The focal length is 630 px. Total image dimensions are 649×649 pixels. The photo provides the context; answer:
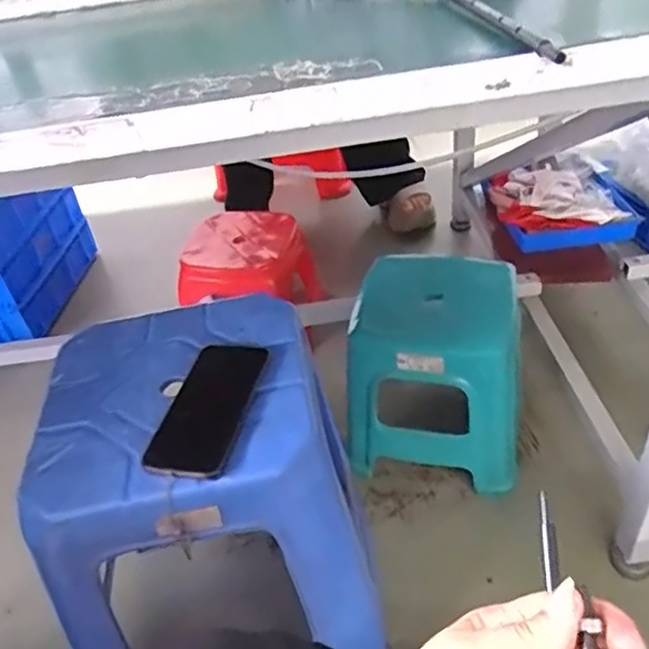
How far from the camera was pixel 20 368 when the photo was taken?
1.22 m

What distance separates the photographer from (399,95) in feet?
1.06

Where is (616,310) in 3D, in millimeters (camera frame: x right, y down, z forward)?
(563, -27, 1222)

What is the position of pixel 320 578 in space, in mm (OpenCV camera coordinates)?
(-4, 249, 620)

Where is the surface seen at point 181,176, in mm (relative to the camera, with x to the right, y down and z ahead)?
(-383, -395, 1691)

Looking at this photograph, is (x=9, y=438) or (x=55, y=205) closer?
(x=9, y=438)

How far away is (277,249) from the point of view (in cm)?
121.6

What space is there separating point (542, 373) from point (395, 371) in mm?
306

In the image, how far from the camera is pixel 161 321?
737mm

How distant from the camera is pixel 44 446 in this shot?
61.7 cm

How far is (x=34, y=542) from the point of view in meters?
0.54

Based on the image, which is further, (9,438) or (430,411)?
(9,438)

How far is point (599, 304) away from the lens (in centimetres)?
123.6

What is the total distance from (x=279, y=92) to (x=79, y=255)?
1.37 meters

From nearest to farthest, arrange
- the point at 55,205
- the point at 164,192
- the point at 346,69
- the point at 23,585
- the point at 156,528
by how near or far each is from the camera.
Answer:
the point at 346,69, the point at 156,528, the point at 23,585, the point at 55,205, the point at 164,192

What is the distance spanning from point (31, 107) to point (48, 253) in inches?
46.97

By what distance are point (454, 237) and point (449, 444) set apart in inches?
30.68

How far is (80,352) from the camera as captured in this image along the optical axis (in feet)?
2.33

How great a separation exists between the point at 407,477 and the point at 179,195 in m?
1.11

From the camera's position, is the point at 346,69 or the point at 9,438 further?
the point at 9,438

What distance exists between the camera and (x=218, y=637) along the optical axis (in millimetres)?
407

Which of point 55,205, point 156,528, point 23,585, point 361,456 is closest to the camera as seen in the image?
point 156,528

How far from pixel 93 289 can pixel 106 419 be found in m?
1.01
